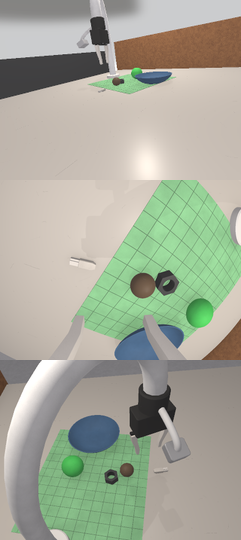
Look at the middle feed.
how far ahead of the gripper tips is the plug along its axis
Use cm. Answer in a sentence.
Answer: That'd be 11.0 centimeters.
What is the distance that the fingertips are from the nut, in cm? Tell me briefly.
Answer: My estimate: 16.3 centimeters.
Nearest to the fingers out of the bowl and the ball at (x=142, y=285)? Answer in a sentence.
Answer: The ball sits closer.
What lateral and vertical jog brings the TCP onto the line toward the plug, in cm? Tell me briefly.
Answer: 4.3 centimeters left and 1.5 centimeters up, then it's aligned.
